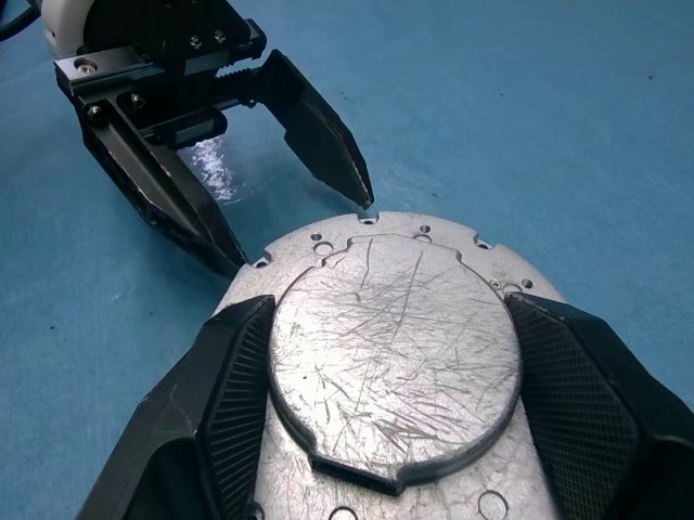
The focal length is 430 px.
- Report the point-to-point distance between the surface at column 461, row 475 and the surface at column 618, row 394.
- 3.2 centimetres
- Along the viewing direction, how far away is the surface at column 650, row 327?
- 15.7 centimetres
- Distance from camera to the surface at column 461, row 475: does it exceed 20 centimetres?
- No
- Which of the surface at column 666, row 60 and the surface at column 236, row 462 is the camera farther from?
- The surface at column 666, row 60
